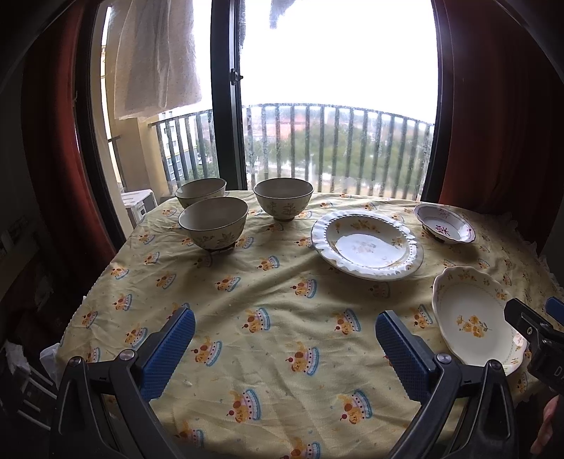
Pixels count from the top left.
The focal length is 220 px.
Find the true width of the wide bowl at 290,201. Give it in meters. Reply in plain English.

A grasp on the wide bowl at 290,201 requires a jaw opening of about 0.104 meters.

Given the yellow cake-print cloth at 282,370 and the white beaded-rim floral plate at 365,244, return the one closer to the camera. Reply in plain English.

In the comparison between the yellow cake-print cloth at 282,370 and the white beaded-rim floral plate at 365,244, the closer to the camera is the yellow cake-print cloth.

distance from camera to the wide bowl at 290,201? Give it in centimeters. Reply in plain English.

The distance between the lens and the wide bowl at 290,201 is 40.4 centimeters.

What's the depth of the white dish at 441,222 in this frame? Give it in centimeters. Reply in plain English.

The white dish at 441,222 appears at a camera distance of 45.9 centimeters.

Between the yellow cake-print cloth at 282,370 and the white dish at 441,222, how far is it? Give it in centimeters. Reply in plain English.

The actual distance between the white dish at 441,222 and the yellow cake-print cloth at 282,370 is close to 52.3 centimeters.

